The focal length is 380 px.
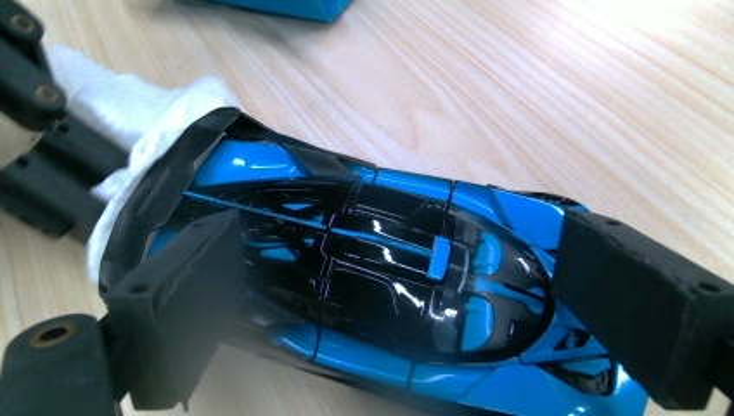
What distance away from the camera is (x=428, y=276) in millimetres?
92

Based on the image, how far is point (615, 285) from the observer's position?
7.2 cm

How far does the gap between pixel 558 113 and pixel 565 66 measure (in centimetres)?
3.1

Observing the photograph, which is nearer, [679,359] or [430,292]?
[679,359]

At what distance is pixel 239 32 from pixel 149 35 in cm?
5.0

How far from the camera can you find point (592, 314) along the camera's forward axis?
78mm

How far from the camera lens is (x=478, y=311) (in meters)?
0.097

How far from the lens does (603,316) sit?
0.247 feet

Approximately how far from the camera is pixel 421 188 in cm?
11.6

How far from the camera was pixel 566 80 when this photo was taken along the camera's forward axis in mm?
169

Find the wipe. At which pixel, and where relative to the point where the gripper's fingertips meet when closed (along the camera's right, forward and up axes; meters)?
(130, 111), offset (-0.087, 0.012, 0.038)

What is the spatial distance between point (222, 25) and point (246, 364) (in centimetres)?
17.6

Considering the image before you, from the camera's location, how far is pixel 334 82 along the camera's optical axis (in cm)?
17.6

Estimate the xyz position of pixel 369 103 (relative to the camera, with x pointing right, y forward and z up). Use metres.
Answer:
(0.001, 0.168, 0.046)

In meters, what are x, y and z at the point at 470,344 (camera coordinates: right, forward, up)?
(0.026, 0.094, -0.034)

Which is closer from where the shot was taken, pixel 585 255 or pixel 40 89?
pixel 585 255

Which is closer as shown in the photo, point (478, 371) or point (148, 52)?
point (478, 371)
